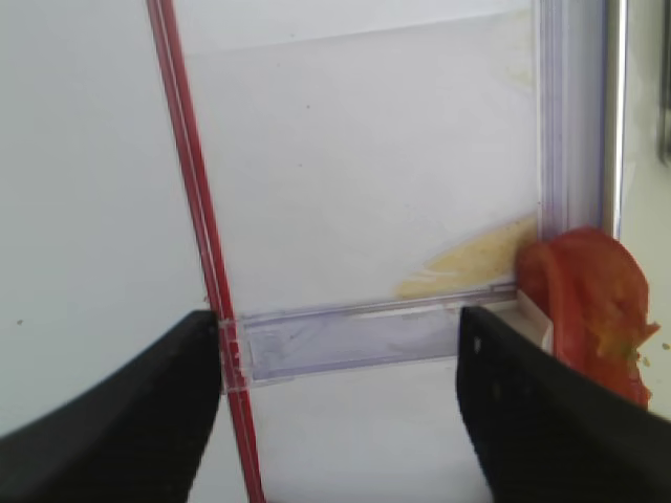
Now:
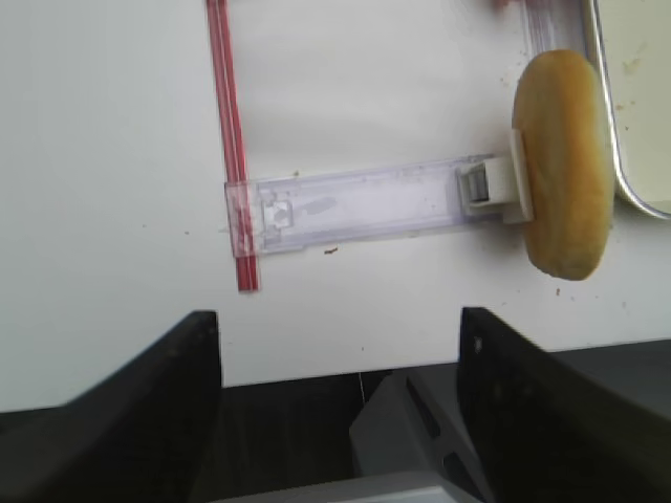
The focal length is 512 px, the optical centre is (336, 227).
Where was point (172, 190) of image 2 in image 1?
out of view
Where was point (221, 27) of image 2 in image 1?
[243, 408]
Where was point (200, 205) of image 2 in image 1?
out of view
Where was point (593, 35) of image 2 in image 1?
hidden
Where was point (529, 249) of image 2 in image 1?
out of view
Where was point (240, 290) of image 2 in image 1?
out of view
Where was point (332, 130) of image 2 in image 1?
[352, 488]
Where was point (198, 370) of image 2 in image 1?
on the gripper
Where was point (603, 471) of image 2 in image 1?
on the gripper
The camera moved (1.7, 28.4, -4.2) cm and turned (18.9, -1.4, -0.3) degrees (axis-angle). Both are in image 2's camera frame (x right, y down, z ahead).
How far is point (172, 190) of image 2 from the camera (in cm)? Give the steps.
Match in image 1: out of view, so can't triangulate
Estimated depth ≈ 26.9 cm
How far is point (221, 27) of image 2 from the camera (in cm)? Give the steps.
Match in image 1: (243, 408)
Lens distortion: small
With the camera's turn undone = (243, 408) rotated by (-18.9, 1.4, 0.3) degrees = (237, 630)
Shift in y = 630 - 27 = 603 px
Pixels from centre = 630 - 227 = 403 px
Depth = (focal length × move down - pixels from centre × move ahead) / shift = (512 × 28.4 - 403 × (-4.2)) / 603 = (14540.8 - (-1692.6)) / 603 = 16233.4 / 603 = 26.9 cm
